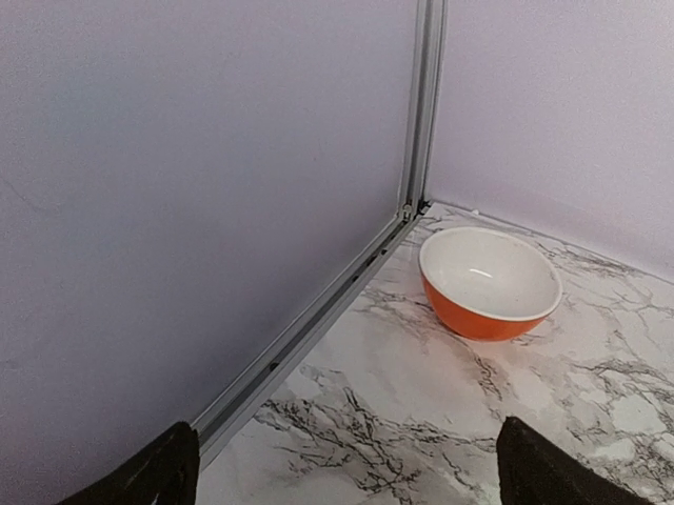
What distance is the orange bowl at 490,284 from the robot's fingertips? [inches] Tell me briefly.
About 9 in straight-line.
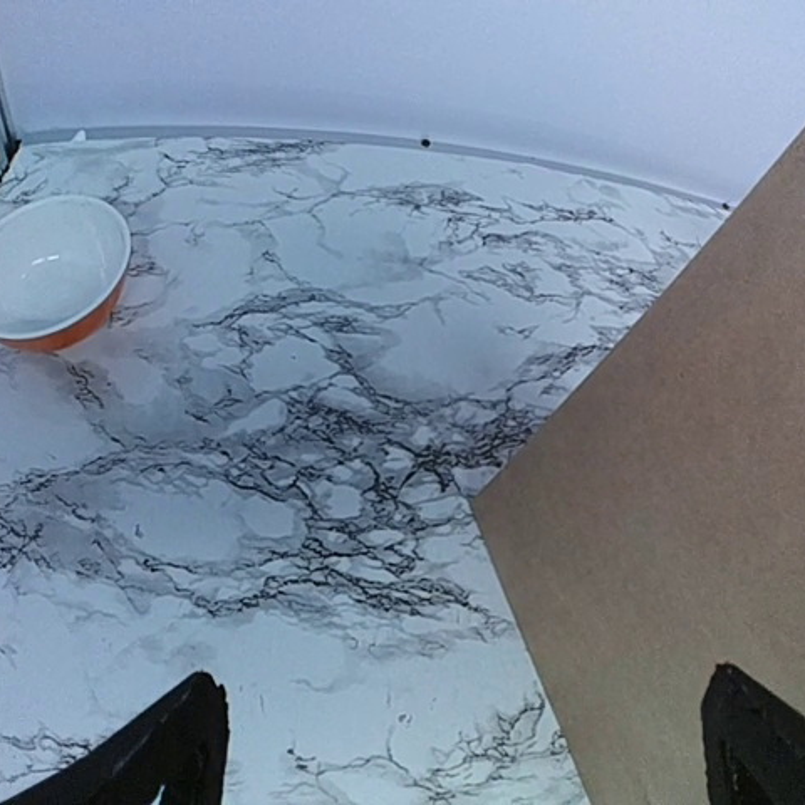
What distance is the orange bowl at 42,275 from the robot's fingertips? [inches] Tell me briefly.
About 15 in straight-line.
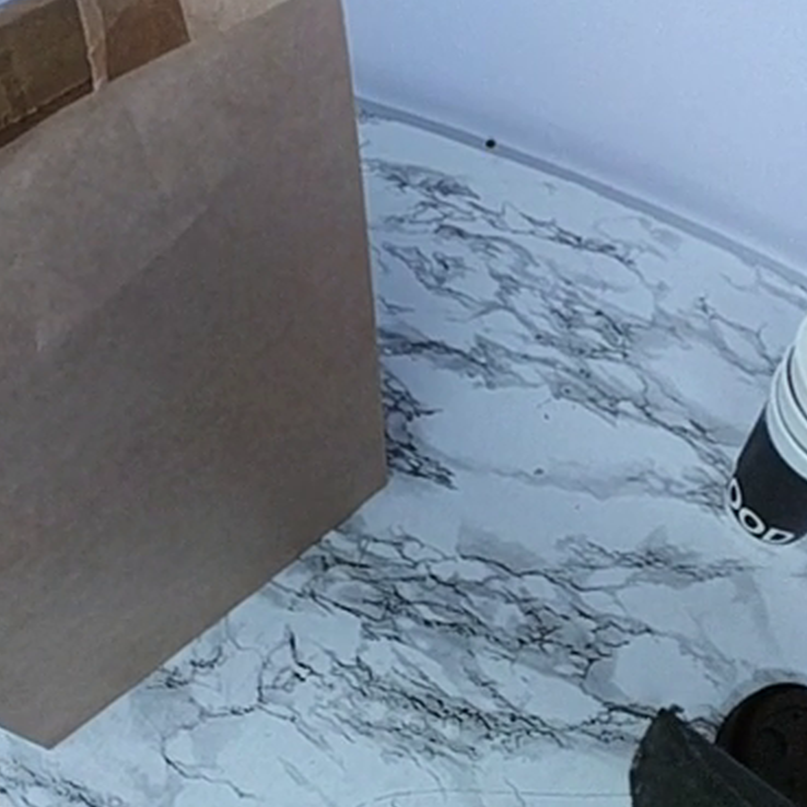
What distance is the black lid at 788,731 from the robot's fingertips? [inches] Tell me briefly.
About 14 in straight-line.
